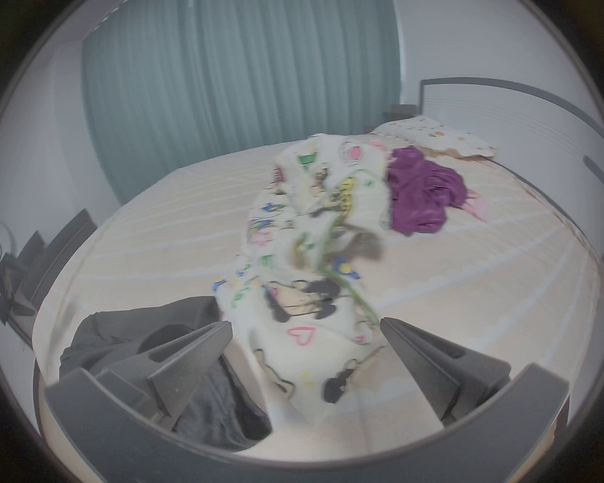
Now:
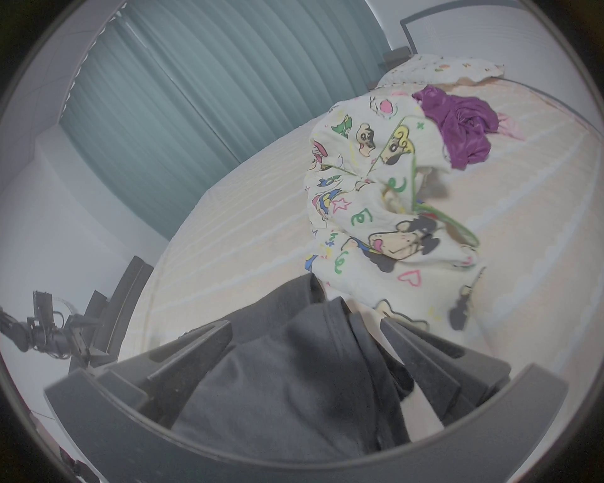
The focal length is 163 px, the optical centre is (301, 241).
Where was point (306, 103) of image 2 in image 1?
[303, 122]
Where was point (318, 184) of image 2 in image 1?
[263, 207]
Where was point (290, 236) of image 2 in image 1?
[218, 250]
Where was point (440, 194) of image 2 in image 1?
[374, 255]
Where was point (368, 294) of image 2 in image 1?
[250, 338]
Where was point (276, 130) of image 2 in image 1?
[266, 137]
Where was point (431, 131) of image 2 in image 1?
[378, 193]
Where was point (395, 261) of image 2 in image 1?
[289, 315]
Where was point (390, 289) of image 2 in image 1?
[273, 341]
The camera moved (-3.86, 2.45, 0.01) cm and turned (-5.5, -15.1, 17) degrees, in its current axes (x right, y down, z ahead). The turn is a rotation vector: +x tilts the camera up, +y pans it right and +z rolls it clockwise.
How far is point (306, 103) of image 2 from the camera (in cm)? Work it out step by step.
In image 1: (303, 122)
Lens distortion: too large to triangulate
Depth ≈ 109.3 cm
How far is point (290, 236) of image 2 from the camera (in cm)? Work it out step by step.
In image 1: (218, 250)
Lens distortion: too large to triangulate
Depth ≈ 24.9 cm
